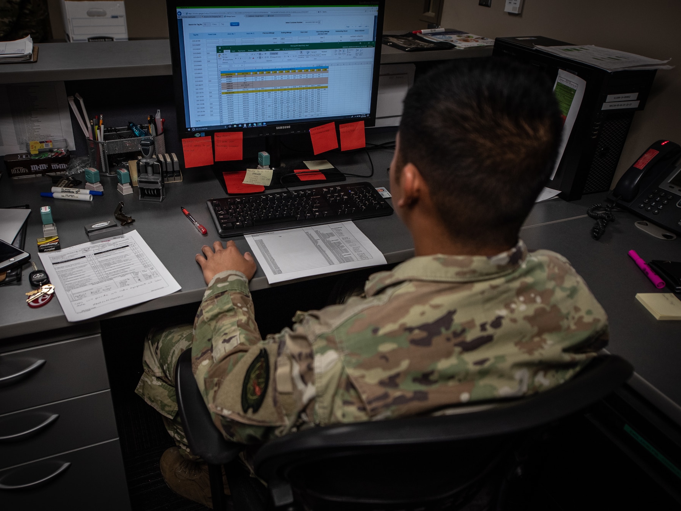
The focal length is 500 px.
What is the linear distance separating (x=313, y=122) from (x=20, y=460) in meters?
1.11

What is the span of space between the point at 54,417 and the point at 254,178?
77 centimetres

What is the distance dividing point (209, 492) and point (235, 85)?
1.12 m

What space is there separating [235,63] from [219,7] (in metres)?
0.14

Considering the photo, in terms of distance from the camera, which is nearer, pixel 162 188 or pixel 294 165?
pixel 162 188

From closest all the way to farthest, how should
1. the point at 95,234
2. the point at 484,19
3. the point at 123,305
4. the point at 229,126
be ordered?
the point at 123,305 → the point at 95,234 → the point at 229,126 → the point at 484,19

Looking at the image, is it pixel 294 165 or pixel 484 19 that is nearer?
pixel 294 165

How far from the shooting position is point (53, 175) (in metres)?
1.38

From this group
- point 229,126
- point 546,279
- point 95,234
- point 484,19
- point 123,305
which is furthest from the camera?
point 484,19

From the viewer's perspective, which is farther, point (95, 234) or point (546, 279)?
point (95, 234)

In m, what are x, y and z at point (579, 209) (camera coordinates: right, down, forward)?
(0.70, -0.13, 1.48)

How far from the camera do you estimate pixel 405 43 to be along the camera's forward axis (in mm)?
1664

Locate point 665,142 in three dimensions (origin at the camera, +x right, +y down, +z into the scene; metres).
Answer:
(0.93, -0.32, 1.44)

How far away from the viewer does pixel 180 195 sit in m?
1.38

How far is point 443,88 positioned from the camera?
688 millimetres

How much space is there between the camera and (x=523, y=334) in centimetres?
67

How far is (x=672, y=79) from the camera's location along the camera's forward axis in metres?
1.44

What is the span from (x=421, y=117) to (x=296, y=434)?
45 cm

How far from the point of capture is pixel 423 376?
630mm

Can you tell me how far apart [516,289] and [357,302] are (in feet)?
0.72

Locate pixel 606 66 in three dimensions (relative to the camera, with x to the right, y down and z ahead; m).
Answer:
(0.71, -0.51, 1.34)

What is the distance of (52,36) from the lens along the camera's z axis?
146 inches

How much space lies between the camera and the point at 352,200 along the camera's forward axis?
4.43 ft
